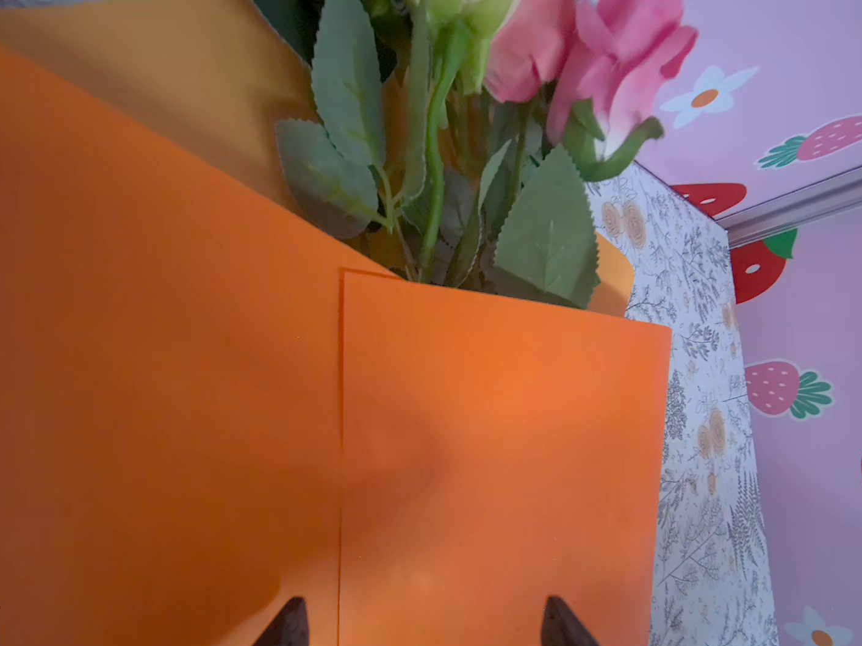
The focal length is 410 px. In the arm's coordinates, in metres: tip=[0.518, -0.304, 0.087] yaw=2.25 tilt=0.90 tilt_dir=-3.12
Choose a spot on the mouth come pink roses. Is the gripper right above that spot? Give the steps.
Mouth come pink roses: at (589, 57)
Where the gripper would land: (355, 590)
Offset right in the image ≈ 0.058 m
Offset up in the image ≈ 0.169 m
Image right, in the arm's axes = (cos(yaw), sin(yaw)) = (cos(2.25), sin(2.25)) = (-0.628, 0.778)
Image up, in the arm's axes = (-sin(yaw), cos(yaw)) = (-0.778, -0.628)
Move = offset right × image right + offset up × image up = 0.058 × (-0.628, 0.778) + 0.169 × (-0.778, -0.628) = (-0.168, -0.061) m
Target = tip + move = (0.518, -0.304) + (-0.168, -0.061) = (0.350, -0.365) m
Distance to move = √((-0.168)² + (-0.061)²) = 0.179 m
Lined up (within 0.02 m)? 0.179 ≥ 0.02, so no
